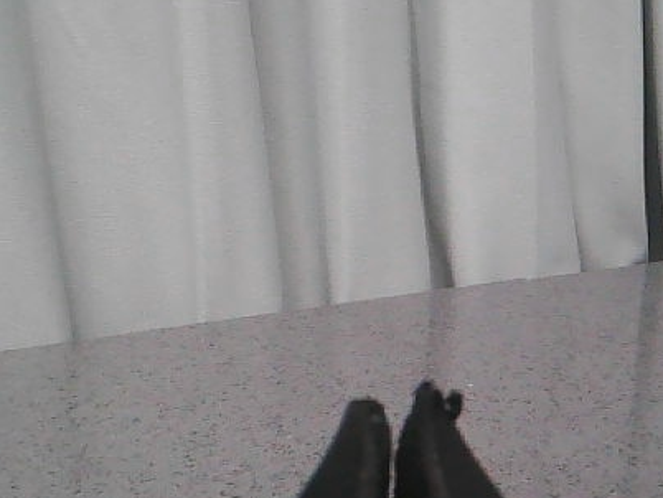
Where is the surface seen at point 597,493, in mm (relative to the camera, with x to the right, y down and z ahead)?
(124, 114, 377)

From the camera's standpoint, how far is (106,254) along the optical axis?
2.022 ft

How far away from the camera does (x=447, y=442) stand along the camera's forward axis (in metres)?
0.098

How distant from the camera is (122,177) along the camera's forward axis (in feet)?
1.976

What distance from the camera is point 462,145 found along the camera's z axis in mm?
680

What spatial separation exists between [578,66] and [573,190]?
0.116 m

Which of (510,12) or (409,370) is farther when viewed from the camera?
(510,12)

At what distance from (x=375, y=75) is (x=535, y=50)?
143mm

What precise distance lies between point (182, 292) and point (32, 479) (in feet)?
0.725

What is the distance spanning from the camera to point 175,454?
0.438 m

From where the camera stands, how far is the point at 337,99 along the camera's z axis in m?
0.622

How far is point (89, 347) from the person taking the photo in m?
0.597

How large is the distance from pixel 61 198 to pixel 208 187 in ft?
0.340

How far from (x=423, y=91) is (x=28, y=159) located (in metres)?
0.311

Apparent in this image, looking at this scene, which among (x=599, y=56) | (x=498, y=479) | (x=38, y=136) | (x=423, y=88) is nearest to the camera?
(x=498, y=479)

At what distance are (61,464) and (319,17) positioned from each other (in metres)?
0.357

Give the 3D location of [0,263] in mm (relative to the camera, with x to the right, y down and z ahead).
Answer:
(-224, 9, 577)

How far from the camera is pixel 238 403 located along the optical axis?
1.621 feet

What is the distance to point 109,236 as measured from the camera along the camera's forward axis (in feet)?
2.011

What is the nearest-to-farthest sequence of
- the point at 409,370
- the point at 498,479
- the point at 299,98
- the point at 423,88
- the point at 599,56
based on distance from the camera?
the point at 498,479, the point at 409,370, the point at 299,98, the point at 423,88, the point at 599,56

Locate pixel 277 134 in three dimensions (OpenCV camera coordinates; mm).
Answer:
(-42, -90, 641)

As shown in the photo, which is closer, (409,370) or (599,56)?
(409,370)

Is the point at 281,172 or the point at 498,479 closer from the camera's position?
the point at 498,479
